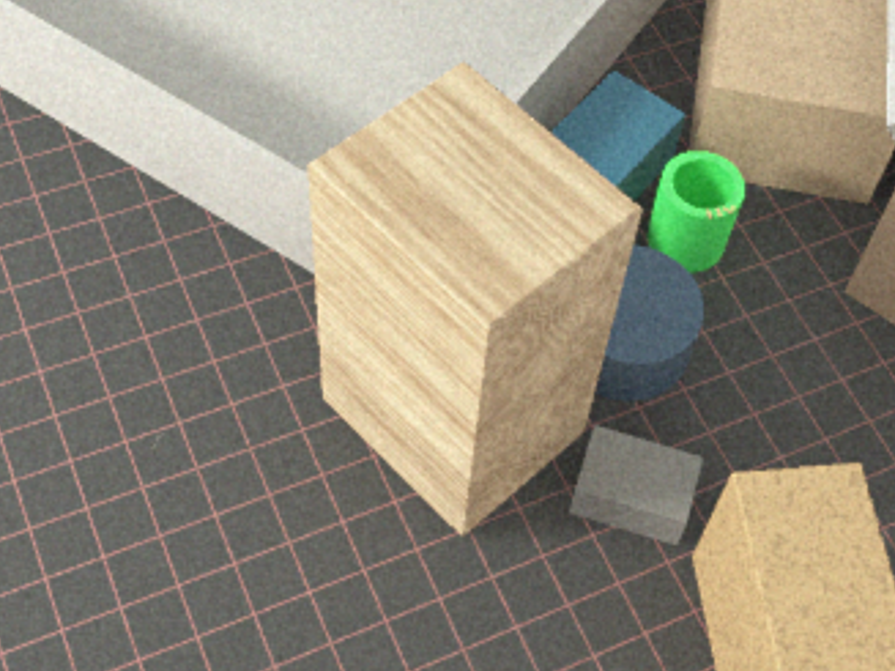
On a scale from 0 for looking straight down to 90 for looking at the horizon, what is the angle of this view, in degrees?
32
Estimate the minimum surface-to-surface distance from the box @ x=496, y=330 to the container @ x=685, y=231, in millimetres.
76
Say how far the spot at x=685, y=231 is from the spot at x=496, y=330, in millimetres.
172
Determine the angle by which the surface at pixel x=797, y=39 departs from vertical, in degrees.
90
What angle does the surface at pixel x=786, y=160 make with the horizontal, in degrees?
90
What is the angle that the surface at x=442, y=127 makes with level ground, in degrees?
0
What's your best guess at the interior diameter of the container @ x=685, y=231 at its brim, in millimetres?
24
